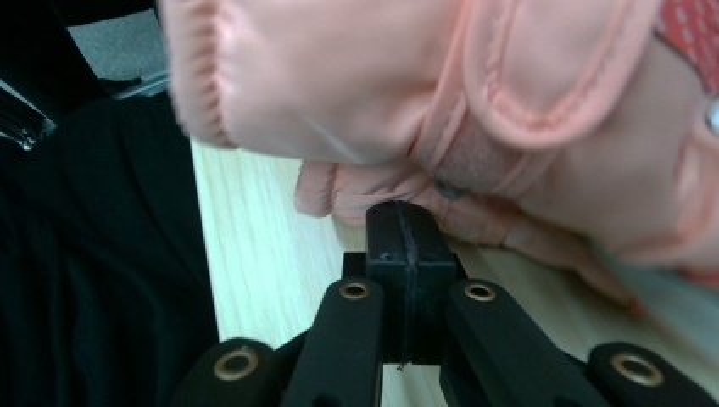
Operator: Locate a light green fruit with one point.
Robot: I can't find the light green fruit in this picture.
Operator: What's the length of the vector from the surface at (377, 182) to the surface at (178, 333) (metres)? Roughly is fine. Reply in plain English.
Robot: Best guess: 0.20 m.
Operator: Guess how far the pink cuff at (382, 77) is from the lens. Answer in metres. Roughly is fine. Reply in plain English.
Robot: Roughly 0.08 m from the viewpoint.
